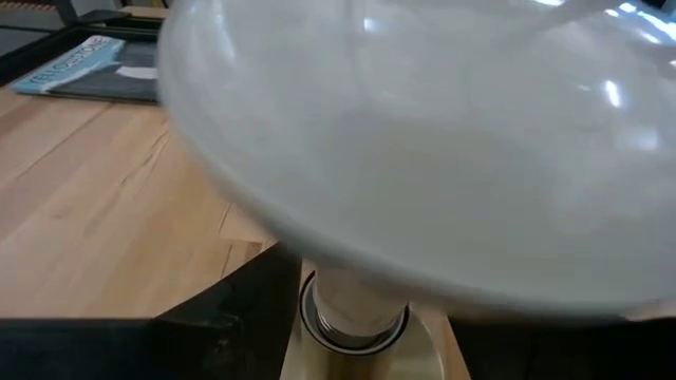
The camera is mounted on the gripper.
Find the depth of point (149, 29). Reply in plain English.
50.1 cm from the camera.
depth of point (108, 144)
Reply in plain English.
Looks like 32.2 cm.
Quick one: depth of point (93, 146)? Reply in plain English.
Around 31.8 cm.
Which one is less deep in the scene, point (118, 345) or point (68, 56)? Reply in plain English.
Point (118, 345) is closer to the camera.
